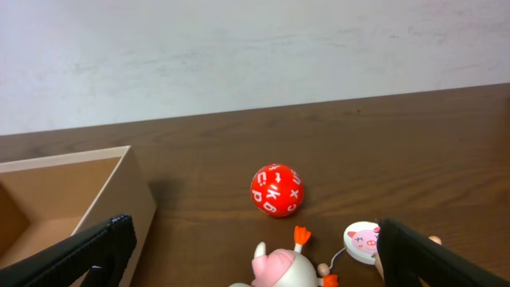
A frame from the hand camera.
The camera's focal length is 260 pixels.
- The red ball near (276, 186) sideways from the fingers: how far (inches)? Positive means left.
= -1.0
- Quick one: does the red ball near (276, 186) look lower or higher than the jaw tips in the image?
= higher
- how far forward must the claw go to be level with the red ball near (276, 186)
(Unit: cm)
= 16.7
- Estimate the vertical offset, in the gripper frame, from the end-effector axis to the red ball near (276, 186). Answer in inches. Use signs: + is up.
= -3.5
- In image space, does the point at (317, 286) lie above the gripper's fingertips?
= no
